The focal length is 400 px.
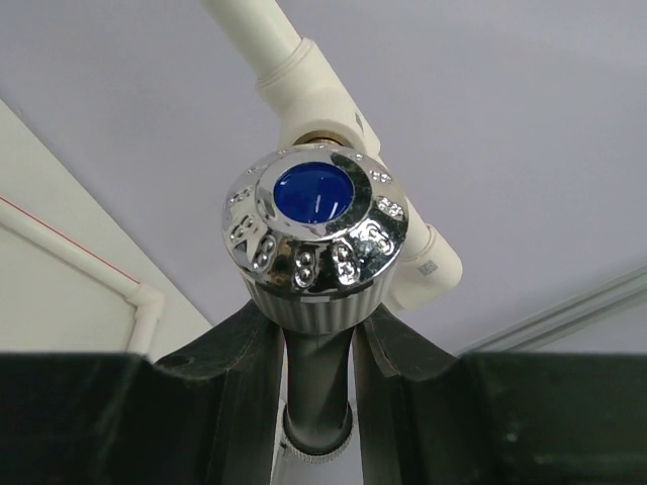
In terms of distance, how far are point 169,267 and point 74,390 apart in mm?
608

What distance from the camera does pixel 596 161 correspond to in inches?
19.23

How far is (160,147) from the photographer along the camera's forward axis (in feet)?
1.725

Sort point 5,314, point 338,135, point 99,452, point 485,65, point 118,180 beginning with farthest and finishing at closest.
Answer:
point 118,180, point 485,65, point 5,314, point 338,135, point 99,452

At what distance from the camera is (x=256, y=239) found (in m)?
0.081

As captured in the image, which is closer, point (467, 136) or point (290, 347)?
point (290, 347)

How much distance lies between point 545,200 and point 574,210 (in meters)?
0.042

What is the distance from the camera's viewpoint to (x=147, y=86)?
19.48 inches

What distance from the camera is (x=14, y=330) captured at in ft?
1.260

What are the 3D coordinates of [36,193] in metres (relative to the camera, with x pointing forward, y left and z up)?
(0.485, 0.357, 0.060)

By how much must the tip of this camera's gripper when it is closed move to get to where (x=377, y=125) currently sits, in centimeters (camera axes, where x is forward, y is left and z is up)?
(34.1, -6.8, 16.2)

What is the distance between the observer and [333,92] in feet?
0.635

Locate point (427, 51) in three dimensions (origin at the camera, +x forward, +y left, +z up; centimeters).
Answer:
(45.3, -11.8, 22.0)

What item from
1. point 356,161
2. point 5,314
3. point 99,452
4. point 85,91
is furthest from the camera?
point 85,91

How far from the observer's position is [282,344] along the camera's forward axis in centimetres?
12.3

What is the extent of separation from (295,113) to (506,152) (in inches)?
15.43

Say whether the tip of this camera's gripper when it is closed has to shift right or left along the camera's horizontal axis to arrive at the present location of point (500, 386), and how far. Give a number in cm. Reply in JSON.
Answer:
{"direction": "right", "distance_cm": 1.7}

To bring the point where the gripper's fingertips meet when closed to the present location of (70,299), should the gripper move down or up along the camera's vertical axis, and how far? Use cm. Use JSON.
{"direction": "down", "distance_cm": 4.8}

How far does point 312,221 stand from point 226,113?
46.5cm

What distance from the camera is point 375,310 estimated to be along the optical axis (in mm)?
109

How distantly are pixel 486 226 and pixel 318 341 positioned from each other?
0.483m

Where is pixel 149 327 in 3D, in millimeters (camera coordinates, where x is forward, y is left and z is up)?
(522, 233, -114)

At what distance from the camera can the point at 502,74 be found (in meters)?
0.457

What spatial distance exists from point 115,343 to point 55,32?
0.384 metres

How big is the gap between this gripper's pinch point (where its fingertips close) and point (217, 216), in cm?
44.1

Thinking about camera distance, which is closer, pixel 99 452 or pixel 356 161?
pixel 99 452

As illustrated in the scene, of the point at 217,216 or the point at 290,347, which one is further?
the point at 217,216
